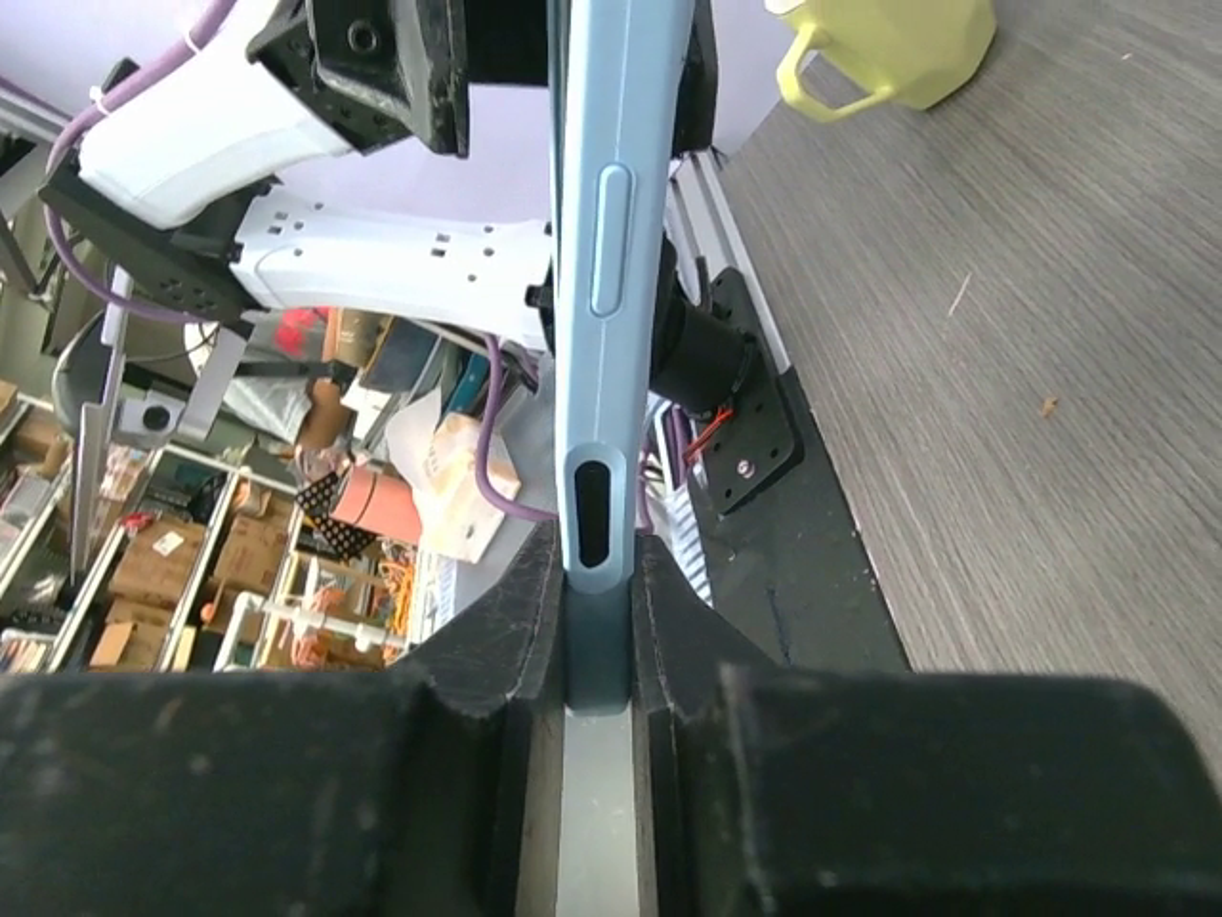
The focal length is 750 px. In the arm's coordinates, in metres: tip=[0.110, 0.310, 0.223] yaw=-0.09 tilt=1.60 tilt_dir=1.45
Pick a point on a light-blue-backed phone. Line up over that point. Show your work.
Light-blue-backed phone: at (625, 42)
Where the gripper would land: (1113, 772)
Error right in the image ≈ 0.076 m, after correcting for the viewing angle (in raw pixels, the point is left of the landing spot)
Error up in the image ≈ 0.002 m
Image right, in the arm's axes = (cos(yaw), sin(yaw)) = (cos(-0.09), sin(-0.09)) = (0.996, -0.090)
Image up, in the arm's axes = (-sin(yaw), cos(yaw)) = (0.090, 0.996)
Move = error right * image right + error up * image up = 0.076 * (0.996, -0.090) + 0.002 * (0.090, 0.996) = (0.076, -0.005) m
Goal = tip + move = (0.110, 0.310) + (0.076, -0.005) = (0.186, 0.305) m
Length of the move = sqrt(0.076^2 + (-0.005)^2) = 0.076 m
Lined up already (within 0.02 m)? 0.076 >= 0.02, so no
